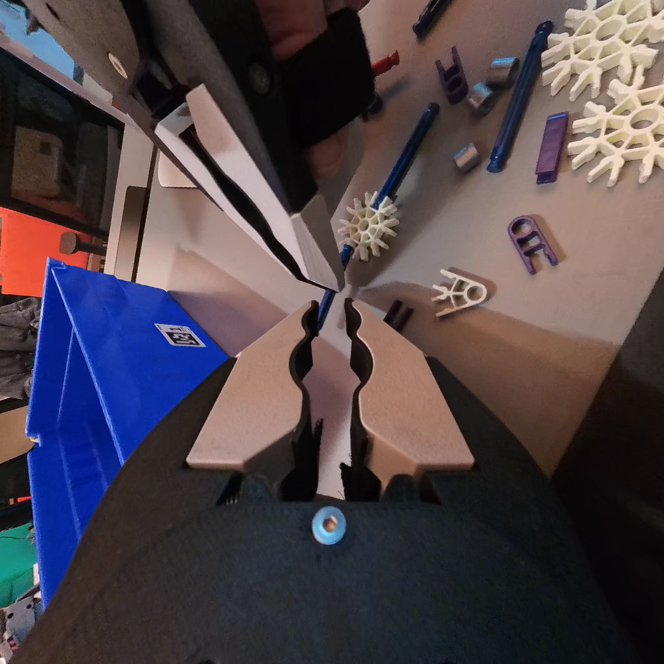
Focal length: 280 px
Camera distance of the spot at pixel column 416, row 132?
Options: 70 mm | 141 mm
141 mm
How far from the camera would you say the spot at pixel column 310, row 374 is?
Options: 267 mm | 189 mm
189 mm
Which of the spot at pixel column 395, row 522 and the spot at pixel column 357, row 74 is the camera farther from?
Options: the spot at pixel column 357, row 74 | the spot at pixel column 395, row 522
the spot at pixel column 357, row 74
Say which is more distant from the camera: the spot at pixel column 126, row 149 or the spot at pixel column 550, row 172.
Options: the spot at pixel column 126, row 149 | the spot at pixel column 550, row 172
the spot at pixel column 126, row 149
Quick check: how far is the spot at pixel column 310, row 374 from the spot at pixel column 357, row 74?
Options: 74 mm | 151 mm
151 mm
What's the z-distance of the spot at pixel column 489, row 451 from the camera?
Options: 173 mm | 65 mm | 106 mm | 40 mm
65 mm
